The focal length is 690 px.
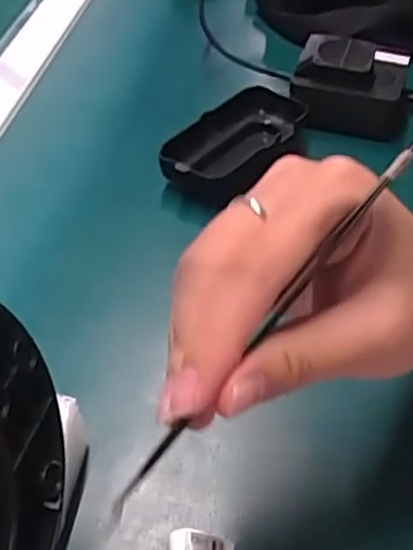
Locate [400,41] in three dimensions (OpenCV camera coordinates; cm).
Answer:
(15.3, -18.1, 55.2)

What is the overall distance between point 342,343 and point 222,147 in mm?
301

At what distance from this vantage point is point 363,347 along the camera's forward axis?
0.652 ft

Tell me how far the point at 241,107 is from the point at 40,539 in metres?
0.340

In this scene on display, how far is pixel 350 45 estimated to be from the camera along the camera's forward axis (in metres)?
0.487

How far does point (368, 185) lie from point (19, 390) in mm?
132

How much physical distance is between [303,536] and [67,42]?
1.443 ft

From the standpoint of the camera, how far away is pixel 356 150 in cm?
49.4

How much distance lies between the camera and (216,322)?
0.183 metres

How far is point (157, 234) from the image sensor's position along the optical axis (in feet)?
1.394

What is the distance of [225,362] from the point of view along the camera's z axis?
7.08 inches

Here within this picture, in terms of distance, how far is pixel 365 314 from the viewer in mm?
201

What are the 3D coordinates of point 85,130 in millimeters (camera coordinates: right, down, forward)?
(-88, -104, 517)

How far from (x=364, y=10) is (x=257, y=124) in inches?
5.83

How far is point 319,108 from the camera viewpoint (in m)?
0.490

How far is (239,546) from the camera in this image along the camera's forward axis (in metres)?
0.370

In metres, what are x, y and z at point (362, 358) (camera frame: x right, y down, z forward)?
(0.046, 0.025, 0.200)
